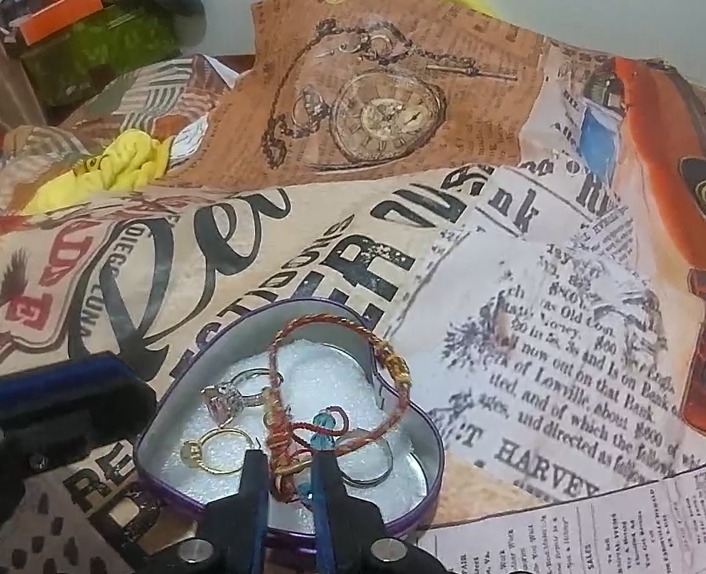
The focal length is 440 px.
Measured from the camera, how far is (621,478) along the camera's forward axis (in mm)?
145

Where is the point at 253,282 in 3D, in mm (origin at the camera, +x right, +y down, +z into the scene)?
(-54, -3, 239)

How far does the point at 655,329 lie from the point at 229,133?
0.506 m

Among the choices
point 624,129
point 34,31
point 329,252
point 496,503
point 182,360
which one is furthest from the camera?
point 34,31

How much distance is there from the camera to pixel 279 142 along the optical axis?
47.4cm

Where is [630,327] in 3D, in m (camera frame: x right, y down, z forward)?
(0.142, 0.014, 0.192)

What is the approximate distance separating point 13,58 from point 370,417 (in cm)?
185.2

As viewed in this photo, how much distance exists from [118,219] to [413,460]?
9.61 inches

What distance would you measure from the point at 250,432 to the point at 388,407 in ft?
0.163

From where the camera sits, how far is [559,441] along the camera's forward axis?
0.521 feet

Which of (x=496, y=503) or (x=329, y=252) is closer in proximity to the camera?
(x=496, y=503)

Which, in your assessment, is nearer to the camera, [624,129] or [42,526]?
[42,526]

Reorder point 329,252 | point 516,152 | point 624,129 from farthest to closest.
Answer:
point 624,129, point 516,152, point 329,252

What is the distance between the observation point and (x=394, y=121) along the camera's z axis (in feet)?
1.502

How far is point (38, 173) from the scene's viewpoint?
0.666 m

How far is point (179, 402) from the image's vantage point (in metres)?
0.144

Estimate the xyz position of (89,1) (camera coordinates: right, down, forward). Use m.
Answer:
(-0.762, -0.964, 1.006)

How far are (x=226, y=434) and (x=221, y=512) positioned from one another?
6.3 cm

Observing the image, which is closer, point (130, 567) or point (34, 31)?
point (130, 567)

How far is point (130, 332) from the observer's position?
0.741ft

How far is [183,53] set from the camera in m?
1.526

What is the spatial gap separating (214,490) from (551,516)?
12.3 cm

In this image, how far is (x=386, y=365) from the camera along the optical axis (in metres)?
0.155
